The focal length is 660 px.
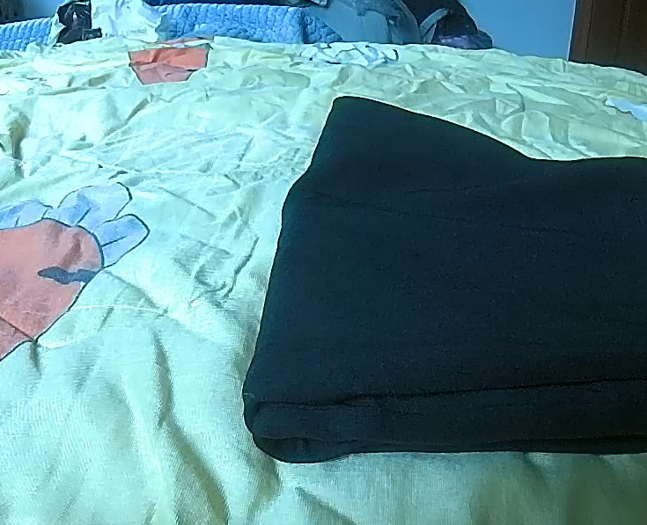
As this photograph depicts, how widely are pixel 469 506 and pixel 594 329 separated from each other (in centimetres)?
6.7

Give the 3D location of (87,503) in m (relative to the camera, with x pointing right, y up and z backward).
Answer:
(-0.059, -0.058, -0.148)

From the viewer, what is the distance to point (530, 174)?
284 millimetres

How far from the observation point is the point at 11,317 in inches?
8.86

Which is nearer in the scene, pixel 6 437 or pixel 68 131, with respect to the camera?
pixel 6 437

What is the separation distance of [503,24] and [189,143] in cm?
212.1

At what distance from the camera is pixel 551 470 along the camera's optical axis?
161mm

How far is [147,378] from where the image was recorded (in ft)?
0.629

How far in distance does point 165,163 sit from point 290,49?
0.373 metres

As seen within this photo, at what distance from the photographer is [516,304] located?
7.61 inches

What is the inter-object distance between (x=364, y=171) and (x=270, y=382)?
0.140 meters

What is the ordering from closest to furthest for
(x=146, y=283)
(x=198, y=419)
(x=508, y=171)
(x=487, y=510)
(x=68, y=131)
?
1. (x=487, y=510)
2. (x=198, y=419)
3. (x=146, y=283)
4. (x=508, y=171)
5. (x=68, y=131)

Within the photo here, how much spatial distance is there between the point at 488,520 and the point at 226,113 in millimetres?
364

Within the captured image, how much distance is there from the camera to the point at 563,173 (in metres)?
0.281

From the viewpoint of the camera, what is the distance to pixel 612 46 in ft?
6.994

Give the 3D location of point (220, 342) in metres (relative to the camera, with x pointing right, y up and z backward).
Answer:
(-0.033, -0.025, -0.208)

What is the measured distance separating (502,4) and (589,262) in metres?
2.239

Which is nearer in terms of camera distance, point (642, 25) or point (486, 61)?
point (486, 61)

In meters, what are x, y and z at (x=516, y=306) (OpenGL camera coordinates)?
(0.058, -0.012, -0.192)

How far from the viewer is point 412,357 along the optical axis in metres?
0.169

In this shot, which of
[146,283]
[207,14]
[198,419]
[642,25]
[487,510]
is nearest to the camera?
[487,510]

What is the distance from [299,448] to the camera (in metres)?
0.162
